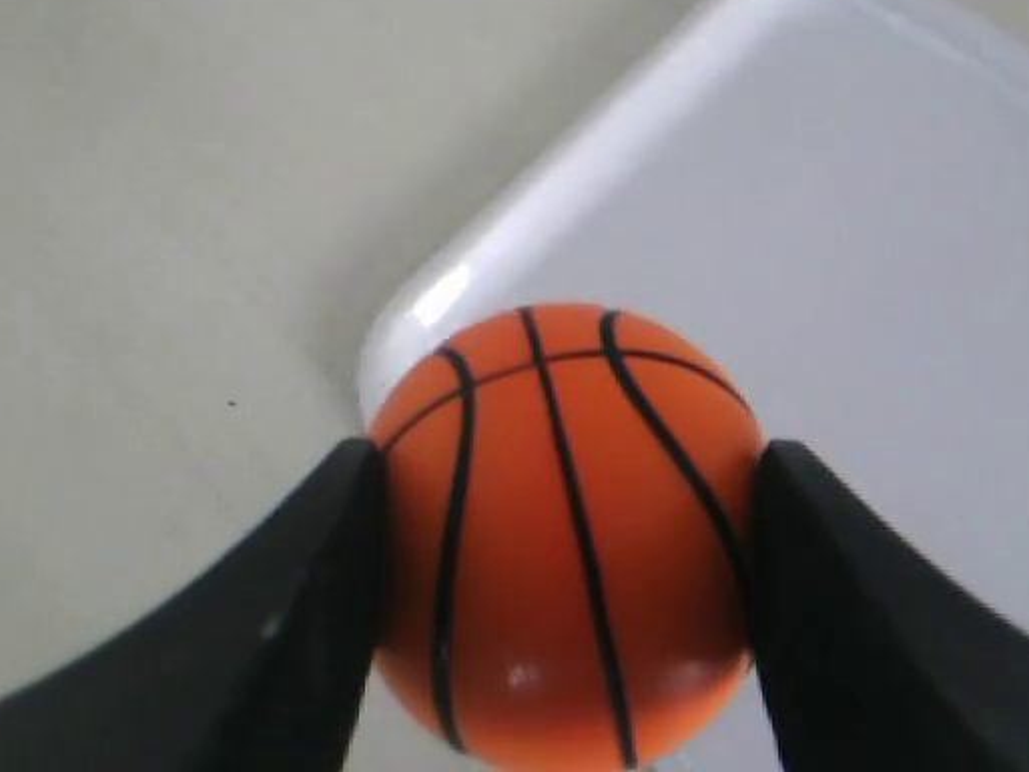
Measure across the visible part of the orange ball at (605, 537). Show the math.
Physical span: about 3.9 cm
Opposite edges: (392, 537), (747, 537)
Apparent span = 747 - 392 = 355 px
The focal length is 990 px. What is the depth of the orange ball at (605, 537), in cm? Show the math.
Distance = focal length * physical span / apparent span = 990 * 3.9 / 355 = 10.9 cm
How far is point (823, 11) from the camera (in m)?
0.283
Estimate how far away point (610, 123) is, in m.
0.275
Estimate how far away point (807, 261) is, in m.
0.255
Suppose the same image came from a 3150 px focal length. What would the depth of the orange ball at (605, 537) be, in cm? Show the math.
Distance = focal length * physical span / apparent span = 3150 * 3.9 / 355 = 34.6 cm
